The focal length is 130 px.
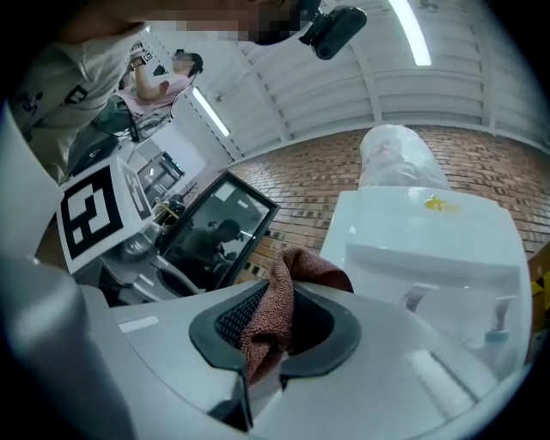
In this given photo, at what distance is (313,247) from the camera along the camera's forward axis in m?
0.613

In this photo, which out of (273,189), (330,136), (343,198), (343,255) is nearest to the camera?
(343,255)

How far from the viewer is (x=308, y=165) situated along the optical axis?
1167 mm

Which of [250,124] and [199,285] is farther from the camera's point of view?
[250,124]

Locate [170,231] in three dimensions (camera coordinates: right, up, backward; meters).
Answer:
(-0.474, -0.066, -0.484)

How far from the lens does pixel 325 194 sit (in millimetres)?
805

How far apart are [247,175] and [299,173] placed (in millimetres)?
963

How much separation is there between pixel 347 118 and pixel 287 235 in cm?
202.9

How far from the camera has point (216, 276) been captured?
519 millimetres

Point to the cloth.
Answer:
(268, 320)

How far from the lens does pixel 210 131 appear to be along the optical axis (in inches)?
113.42

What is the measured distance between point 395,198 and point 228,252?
24.13 inches

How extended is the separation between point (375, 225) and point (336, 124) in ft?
7.472

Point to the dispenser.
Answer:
(430, 244)

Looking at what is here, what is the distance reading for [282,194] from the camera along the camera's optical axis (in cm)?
104.1

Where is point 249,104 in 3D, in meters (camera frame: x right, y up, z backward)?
(-0.508, 2.115, -1.968)

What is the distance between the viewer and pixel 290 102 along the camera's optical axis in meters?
1.735

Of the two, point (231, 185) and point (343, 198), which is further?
point (231, 185)

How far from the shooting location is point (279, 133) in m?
2.111
